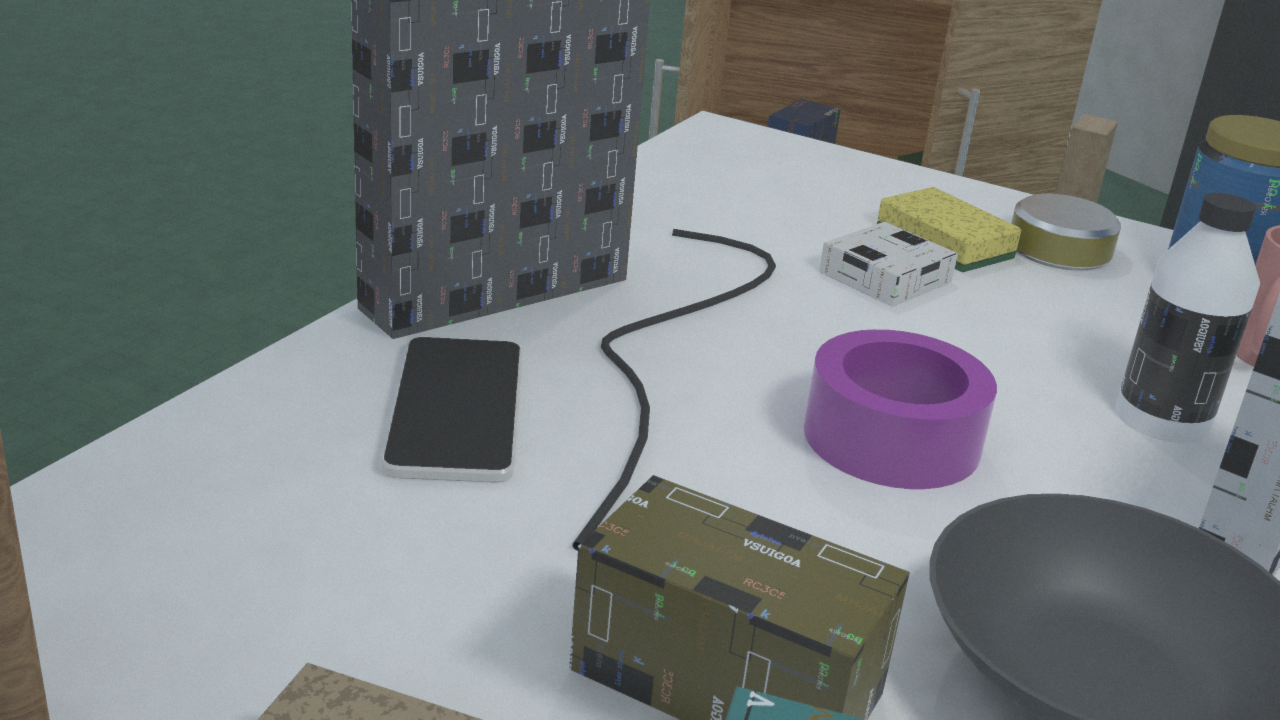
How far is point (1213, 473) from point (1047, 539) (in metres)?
0.19

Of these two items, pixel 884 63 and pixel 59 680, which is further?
pixel 884 63

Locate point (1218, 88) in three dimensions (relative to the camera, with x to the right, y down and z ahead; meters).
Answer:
(1.468, -0.689, 3.447)

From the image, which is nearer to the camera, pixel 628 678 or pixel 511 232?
pixel 628 678

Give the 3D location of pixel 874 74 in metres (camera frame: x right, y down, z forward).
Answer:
(0.383, -0.466, 2.218)

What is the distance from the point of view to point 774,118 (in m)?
2.08

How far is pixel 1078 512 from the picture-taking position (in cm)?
71.9

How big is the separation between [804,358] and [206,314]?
2.16m

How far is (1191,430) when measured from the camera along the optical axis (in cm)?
86.2

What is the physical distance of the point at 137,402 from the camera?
2.51 metres

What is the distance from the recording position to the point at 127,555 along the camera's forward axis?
0.68 meters

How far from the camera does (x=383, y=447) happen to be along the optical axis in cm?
77.4

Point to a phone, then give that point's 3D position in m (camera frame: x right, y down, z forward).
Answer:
(455,411), at (-0.110, 0.031, 0.812)

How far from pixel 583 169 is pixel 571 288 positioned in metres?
0.09

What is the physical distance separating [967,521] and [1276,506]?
16.0 cm

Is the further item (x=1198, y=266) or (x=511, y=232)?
(x=511, y=232)

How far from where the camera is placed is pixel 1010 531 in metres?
0.71

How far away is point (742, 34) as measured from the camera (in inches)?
87.55
